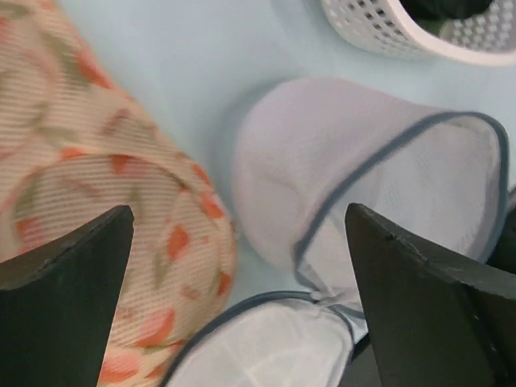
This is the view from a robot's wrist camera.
Measured along the approach axis, the fingertips are short of the laundry bag near <34, 144> by 0.055 m.
In this image, the laundry bag near <34, 144> sits on the gripper's left.
In the photo, the white perforated plastic basket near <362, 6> is found to the right of the gripper.
Depth-wise, along the approach, the white perforated plastic basket lies in front of the fingers by 0.208 m.
